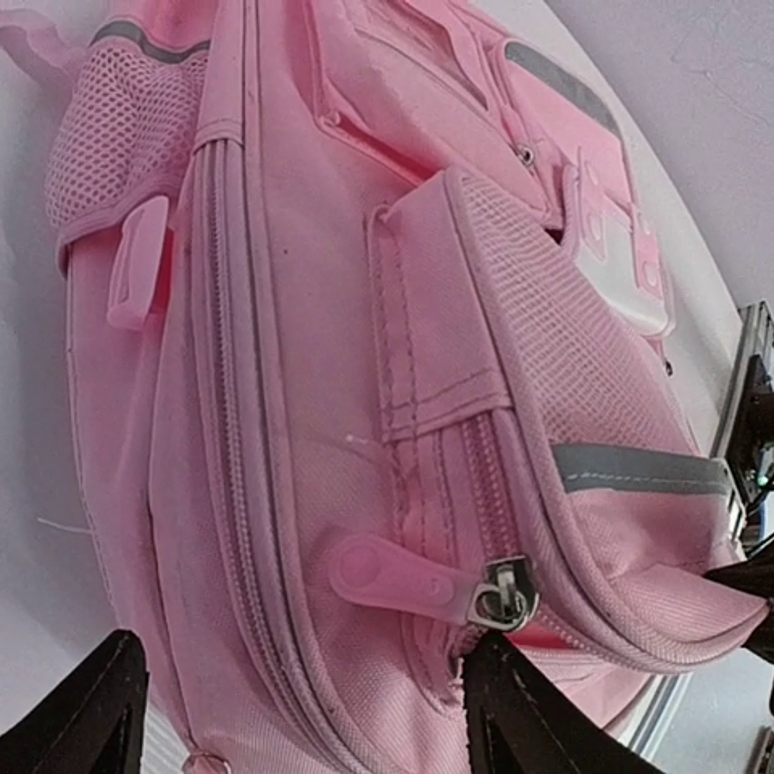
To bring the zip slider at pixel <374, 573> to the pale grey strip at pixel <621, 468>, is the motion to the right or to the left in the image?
right
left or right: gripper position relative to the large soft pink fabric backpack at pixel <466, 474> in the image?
left
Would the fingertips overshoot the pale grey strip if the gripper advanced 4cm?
Yes
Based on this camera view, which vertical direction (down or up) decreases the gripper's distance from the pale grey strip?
up
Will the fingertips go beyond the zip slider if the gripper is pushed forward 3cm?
Yes
